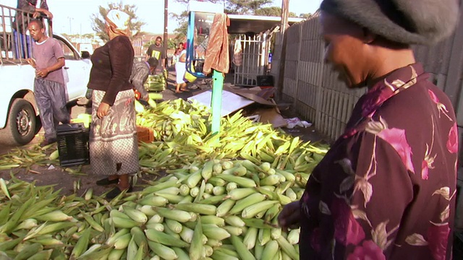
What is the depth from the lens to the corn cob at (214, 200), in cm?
275.4
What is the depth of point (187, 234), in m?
2.383
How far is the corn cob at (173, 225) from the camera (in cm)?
243.4
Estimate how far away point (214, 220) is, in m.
2.535
